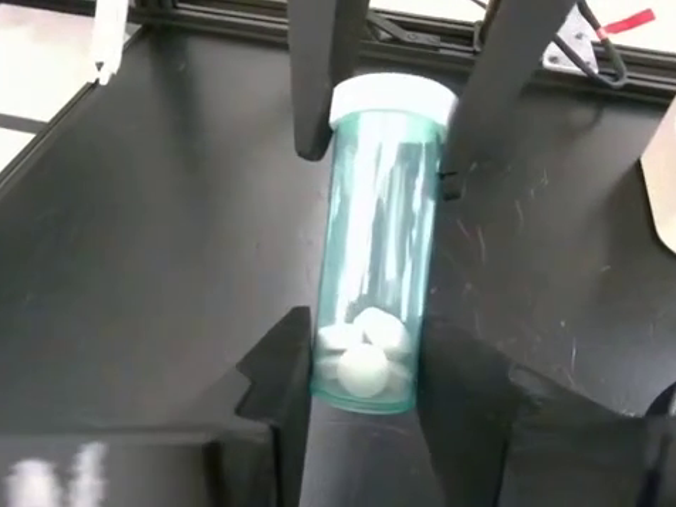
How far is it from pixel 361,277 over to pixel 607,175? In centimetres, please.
36.8 centimeters
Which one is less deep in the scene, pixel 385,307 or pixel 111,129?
pixel 385,307
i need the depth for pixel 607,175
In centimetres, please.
38.1 centimeters
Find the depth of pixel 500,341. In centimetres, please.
28.3 centimeters
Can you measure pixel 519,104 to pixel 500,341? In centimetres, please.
25.4 centimeters
